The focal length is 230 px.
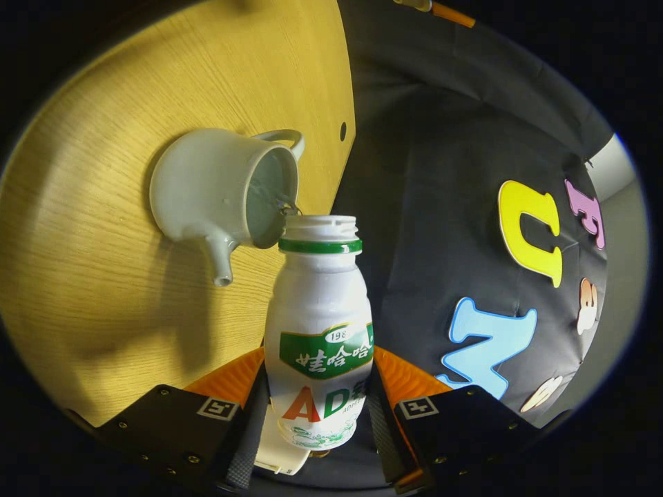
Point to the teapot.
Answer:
(212, 197)

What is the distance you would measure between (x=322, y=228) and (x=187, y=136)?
13.0 centimetres

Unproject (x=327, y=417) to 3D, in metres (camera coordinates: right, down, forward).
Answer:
(0.000, 0.103, 0.085)

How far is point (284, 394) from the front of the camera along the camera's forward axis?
8.7cm

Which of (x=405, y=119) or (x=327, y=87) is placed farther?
(x=405, y=119)

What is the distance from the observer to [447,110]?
0.54 m

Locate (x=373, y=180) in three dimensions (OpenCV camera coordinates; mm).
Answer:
(112, -201, 542)

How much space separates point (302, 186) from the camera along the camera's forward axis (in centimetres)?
39.2

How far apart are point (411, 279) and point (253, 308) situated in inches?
13.23

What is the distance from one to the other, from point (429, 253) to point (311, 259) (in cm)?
45.3

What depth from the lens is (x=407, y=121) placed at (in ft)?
1.81

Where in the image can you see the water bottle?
(322, 331)

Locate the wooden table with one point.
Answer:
[101, 276]

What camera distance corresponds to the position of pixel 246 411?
0.192 ft

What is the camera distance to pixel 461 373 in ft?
1.18

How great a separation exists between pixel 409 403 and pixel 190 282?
0.710 ft

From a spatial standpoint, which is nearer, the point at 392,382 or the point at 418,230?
the point at 392,382

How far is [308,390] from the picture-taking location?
0.265 feet

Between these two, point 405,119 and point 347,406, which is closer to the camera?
point 347,406

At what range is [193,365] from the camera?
0.20 m
